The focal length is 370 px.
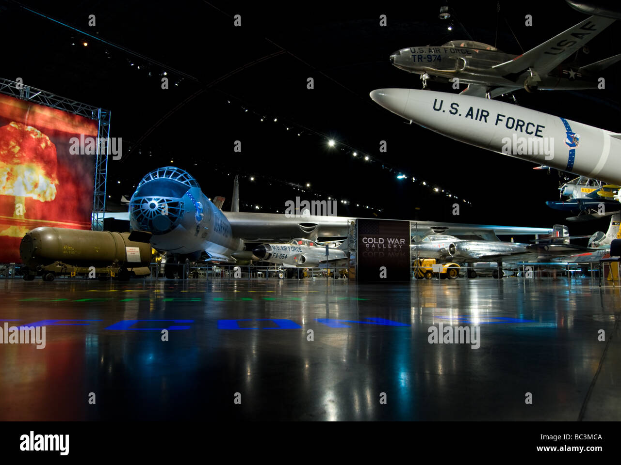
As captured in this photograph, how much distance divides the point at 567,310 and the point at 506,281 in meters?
16.6

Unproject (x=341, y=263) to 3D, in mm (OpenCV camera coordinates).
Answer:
(2185, 2232, 26418)

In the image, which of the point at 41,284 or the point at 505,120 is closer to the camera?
the point at 505,120

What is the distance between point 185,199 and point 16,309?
8590 millimetres

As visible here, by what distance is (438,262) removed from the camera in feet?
97.3

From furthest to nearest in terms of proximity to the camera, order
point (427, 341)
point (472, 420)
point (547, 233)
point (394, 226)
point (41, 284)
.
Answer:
point (547, 233)
point (394, 226)
point (41, 284)
point (427, 341)
point (472, 420)

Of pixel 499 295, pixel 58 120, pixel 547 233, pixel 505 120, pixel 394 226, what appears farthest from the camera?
pixel 547 233

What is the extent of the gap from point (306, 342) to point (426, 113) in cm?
539

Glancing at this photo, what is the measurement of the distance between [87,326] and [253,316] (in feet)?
6.34

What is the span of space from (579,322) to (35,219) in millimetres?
27101

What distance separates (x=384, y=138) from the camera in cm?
2879

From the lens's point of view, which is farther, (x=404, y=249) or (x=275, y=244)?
(x=275, y=244)

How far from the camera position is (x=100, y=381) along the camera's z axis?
1.92 metres

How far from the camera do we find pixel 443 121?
22.7ft

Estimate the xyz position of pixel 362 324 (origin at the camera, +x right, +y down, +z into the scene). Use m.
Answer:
(0.58, 1.05, 4.21)

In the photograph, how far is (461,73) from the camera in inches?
518

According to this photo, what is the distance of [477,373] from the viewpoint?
83.0 inches

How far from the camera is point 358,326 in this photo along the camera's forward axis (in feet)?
13.5

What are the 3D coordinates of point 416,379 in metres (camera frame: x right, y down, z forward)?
(0.56, 0.79, 1.99)

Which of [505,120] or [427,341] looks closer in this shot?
[427,341]

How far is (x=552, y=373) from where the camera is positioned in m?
2.09

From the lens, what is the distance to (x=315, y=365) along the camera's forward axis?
7.54 ft

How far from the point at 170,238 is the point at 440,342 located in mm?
12720
